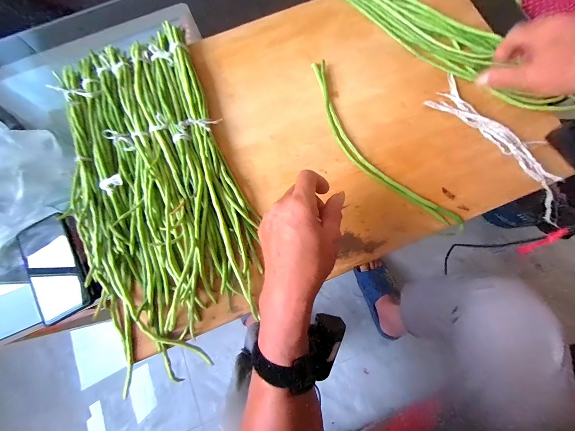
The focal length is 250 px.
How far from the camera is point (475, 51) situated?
1.430 ft

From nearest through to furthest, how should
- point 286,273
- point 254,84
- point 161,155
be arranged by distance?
1. point 286,273
2. point 161,155
3. point 254,84

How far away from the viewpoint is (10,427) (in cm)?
65.7

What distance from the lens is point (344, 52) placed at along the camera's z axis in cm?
44.8

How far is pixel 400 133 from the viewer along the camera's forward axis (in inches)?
16.43

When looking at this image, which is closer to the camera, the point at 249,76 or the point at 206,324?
the point at 206,324

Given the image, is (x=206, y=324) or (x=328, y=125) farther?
(x=328, y=125)

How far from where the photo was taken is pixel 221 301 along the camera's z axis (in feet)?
1.226

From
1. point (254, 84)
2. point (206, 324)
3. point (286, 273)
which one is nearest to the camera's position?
point (286, 273)

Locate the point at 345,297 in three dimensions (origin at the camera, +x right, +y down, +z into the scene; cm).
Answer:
(18.1, 25.7, 77.9)

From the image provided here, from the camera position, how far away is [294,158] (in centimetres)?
42.0

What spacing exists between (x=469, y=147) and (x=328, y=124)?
23.2cm

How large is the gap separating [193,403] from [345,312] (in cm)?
52.0

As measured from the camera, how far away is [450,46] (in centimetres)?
44.5

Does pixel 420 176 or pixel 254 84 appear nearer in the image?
pixel 420 176

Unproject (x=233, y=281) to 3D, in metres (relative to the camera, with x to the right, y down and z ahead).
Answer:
(-0.081, 0.100, 0.375)

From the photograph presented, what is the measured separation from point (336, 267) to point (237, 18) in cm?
92.5

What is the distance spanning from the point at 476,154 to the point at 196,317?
1.661 ft

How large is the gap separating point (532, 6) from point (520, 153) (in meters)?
0.608

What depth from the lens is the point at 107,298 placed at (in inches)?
14.74

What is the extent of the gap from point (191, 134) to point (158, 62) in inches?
6.26

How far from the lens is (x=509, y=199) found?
1.264 ft

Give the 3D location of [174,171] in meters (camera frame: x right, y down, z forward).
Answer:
(-0.178, -0.069, 0.395)
